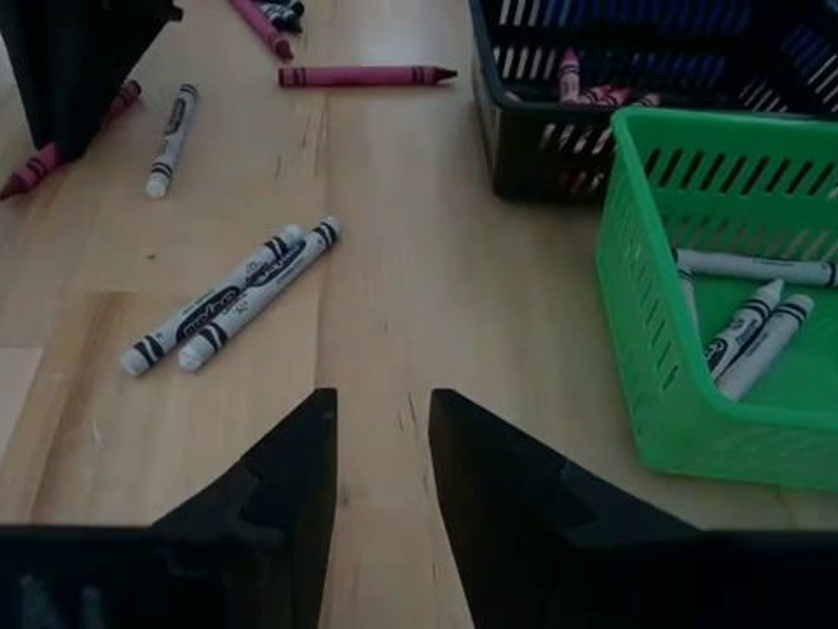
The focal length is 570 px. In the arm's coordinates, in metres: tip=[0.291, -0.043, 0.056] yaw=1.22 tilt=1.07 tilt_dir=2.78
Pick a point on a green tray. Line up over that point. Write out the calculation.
Green tray: at (742, 184)
Going straight down, the gripper lands at: (369, 535)
Gap right in the picture ≈ 0.129 m
Gap up in the picture ≈ 0.104 m
Picture right, in the arm's axes = (cos(yaw), sin(yaw)) = (cos(1.22), sin(1.22)) = (0.344, 0.939)
Picture up, in the arm's axes = (-sin(yaw), cos(yaw)) = (-0.939, 0.344)
Move = gap right × picture right + gap up × picture up = 0.129 × (0.344, 0.939) + 0.104 × (-0.939, 0.344) = (-0.053, 0.157) m
Goal = tip + move = (0.291, -0.043) + (-0.053, 0.157) = (0.238, 0.114) m
Distance to move = √((-0.053)² + 0.157²) = 0.166 m
Already lined up (within 0.02 m)? 0.166 ≥ 0.02, so no
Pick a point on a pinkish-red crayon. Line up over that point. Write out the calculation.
Pinkish-red crayon: at (339, 76)
Going straight down, the gripper lands at: (369, 535)
Gap right in the picture ≈ -0.008 m
Gap up in the picture ≈ 0.225 m
Picture right, in the arm's axes = (cos(yaw), sin(yaw)) = (cos(1.22), sin(1.22)) = (0.344, 0.939)
Picture up, in the arm's axes = (-sin(yaw), cos(yaw)) = (-0.939, 0.344)
Move = gap right × picture right + gap up × picture up = -0.008 × (0.344, 0.939) + 0.225 × (-0.939, 0.344) = (-0.214, 0.070) m
Goal = tip + move = (0.291, -0.043) + (-0.214, 0.070) = (0.077, 0.027) m
Distance to move = √((-0.214)² + 0.070²) = 0.225 m
Already lined up (within 0.02 m)? 0.225 ≥ 0.02, so no
